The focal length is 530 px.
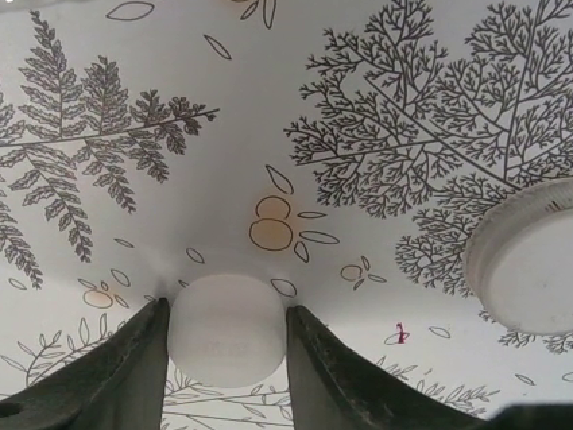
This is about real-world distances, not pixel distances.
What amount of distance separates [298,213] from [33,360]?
9.7 cm

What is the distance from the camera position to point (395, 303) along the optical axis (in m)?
0.148

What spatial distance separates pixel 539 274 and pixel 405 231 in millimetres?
32

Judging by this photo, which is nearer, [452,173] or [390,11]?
[390,11]

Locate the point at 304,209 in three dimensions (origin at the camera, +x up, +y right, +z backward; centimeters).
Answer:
(0.1, 0.4, -12.9)

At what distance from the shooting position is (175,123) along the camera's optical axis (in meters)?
0.115

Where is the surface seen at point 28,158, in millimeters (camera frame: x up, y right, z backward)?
(13, -59, -117)

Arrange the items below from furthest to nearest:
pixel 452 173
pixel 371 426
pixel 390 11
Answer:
pixel 452 173 > pixel 390 11 > pixel 371 426

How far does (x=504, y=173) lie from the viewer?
126 mm

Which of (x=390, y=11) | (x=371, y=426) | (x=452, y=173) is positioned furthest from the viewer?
(x=452, y=173)

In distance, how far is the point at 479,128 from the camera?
12.0 cm

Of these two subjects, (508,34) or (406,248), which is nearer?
(508,34)

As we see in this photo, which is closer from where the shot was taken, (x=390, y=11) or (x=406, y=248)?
(x=390, y=11)

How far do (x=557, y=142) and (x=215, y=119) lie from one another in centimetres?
7.5

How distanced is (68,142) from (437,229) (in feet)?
0.295

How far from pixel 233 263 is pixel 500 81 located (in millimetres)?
73

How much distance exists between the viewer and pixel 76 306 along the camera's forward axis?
143 millimetres

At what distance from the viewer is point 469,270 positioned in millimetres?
138

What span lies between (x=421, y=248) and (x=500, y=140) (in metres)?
0.032

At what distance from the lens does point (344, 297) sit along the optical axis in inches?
5.72

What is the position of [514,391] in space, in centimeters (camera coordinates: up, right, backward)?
(-5.6, 7.1, -17.1)

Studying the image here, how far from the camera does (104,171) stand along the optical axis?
0.120m

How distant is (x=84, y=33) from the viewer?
0.338 feet
